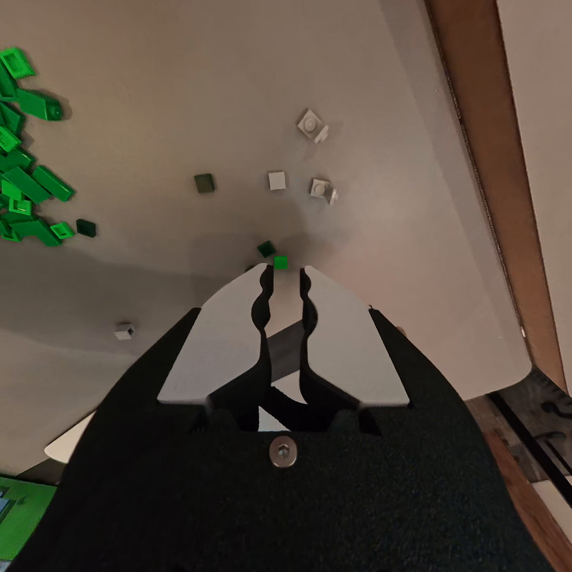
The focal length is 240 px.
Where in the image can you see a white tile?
[277,180]

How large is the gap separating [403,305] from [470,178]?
8.4 centimetres

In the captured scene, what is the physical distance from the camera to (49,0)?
8.8cm

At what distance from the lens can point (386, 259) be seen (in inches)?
5.93

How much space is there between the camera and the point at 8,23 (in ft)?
0.30

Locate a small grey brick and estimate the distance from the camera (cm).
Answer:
(124, 330), 17.4 cm

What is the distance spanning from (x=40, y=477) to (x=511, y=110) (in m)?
0.61

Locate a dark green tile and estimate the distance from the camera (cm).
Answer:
(266, 248), 14.4 cm

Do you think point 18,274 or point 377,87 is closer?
point 377,87

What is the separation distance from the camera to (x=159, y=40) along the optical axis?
9.4 cm

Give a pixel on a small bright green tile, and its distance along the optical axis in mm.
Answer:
(280, 262), 147 mm

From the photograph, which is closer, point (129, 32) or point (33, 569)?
point (33, 569)

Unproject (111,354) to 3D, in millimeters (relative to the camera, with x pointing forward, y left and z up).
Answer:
(199, 145, -57)

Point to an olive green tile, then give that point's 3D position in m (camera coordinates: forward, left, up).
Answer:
(204, 183), at (0.122, 0.041, 0.052)

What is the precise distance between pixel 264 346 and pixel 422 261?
123mm

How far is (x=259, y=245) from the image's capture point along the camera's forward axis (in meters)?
0.14

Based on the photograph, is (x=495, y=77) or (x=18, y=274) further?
(x=18, y=274)

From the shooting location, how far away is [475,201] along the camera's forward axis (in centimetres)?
13.0

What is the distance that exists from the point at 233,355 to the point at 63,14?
0.464 ft

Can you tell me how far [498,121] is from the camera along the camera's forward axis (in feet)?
0.30

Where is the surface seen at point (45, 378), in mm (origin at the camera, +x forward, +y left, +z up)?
(216, 216, -84)

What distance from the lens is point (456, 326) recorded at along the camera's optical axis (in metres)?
0.18
